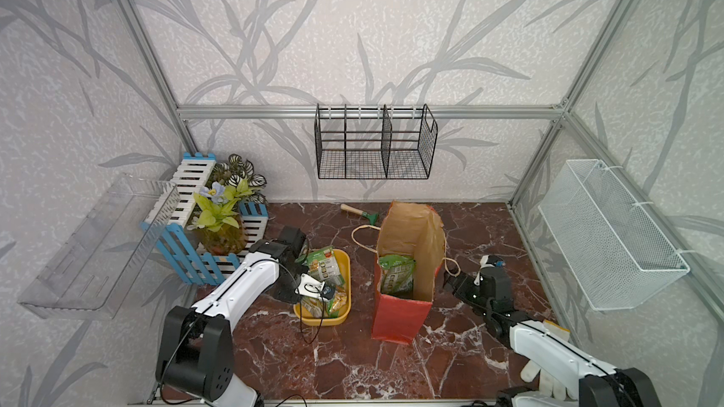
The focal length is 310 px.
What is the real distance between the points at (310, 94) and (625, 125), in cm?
84.4
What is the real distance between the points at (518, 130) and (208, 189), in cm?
99.6
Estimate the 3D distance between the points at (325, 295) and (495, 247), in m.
0.67
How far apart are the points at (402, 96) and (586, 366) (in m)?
0.81
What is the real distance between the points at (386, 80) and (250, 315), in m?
0.81
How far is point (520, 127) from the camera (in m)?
1.03
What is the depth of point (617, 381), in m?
0.45
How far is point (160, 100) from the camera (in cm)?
90.6
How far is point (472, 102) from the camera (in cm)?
97.4
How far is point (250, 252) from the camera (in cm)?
62.1
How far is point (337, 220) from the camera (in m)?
1.19
